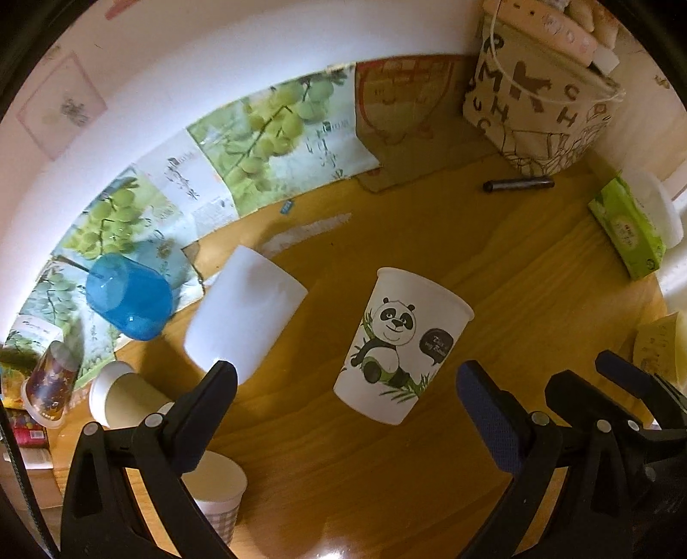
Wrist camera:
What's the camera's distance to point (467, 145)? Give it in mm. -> approximately 261mm
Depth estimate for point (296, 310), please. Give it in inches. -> approximately 8.5in
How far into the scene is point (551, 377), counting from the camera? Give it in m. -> approximately 0.083m
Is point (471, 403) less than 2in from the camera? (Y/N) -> N
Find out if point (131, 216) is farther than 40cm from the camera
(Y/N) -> N
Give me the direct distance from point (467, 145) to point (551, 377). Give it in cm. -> approximately 28.2cm
